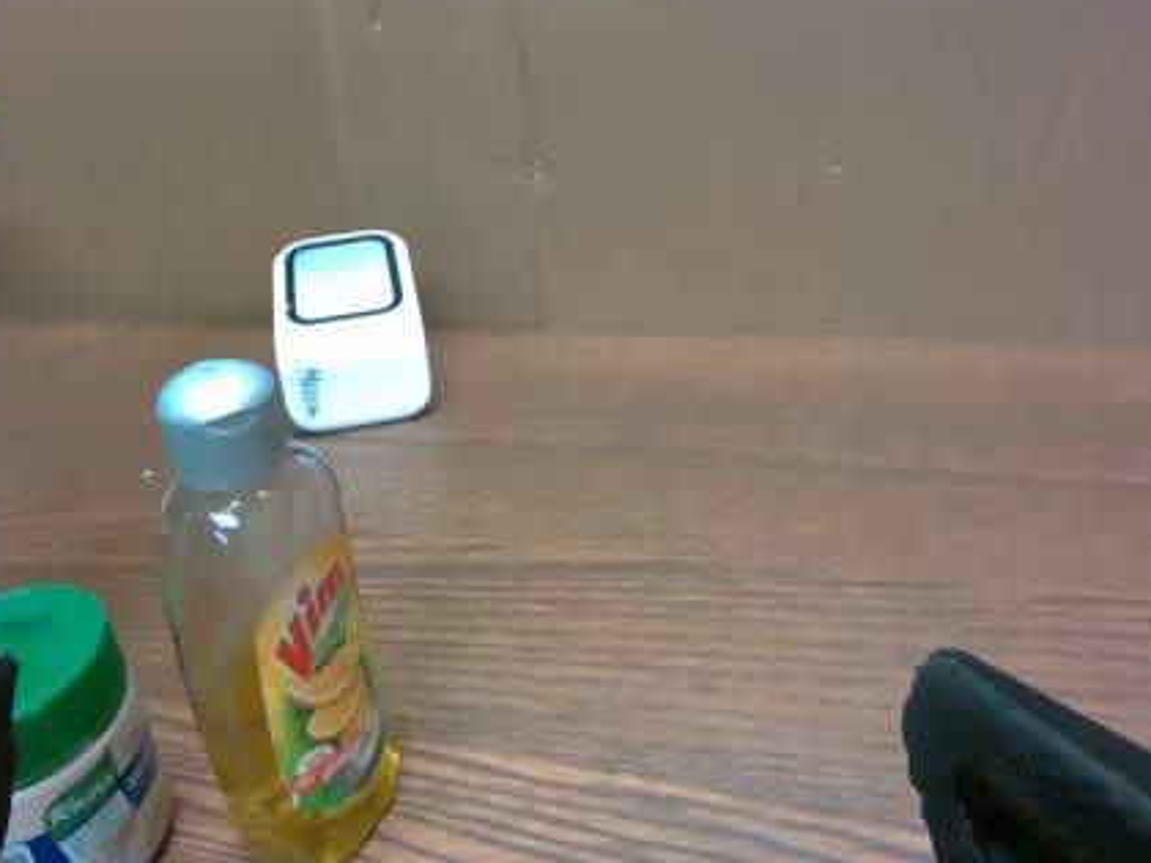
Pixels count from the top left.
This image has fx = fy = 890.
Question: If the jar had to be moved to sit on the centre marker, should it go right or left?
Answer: right

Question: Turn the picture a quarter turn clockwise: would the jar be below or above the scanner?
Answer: above

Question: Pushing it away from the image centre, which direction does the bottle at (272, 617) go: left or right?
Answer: left

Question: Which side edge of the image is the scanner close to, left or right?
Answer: left

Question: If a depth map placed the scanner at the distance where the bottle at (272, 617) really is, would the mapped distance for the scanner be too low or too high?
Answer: too low

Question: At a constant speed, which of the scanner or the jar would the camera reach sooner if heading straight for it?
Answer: the jar

